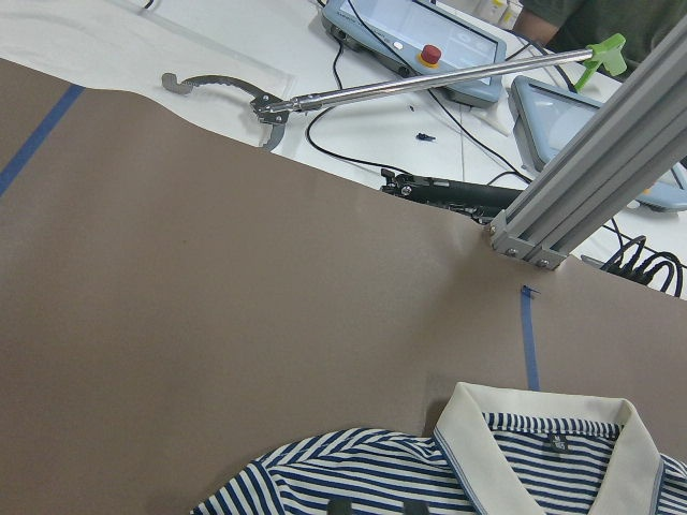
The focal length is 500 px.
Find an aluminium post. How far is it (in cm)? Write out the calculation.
Pixel: (580, 182)
Edge pixels: (584, 127), (648, 187)
Size in the image = sqrt((648 - 584)^2 + (187 - 127)^2) = 88 px
True size: about 6.6 cm
Distance = focal length * true size / size in the image = 500 * 6.6 / 88 = 37.5 cm
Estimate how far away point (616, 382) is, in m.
0.413
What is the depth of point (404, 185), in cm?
54.1
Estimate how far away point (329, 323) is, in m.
0.350
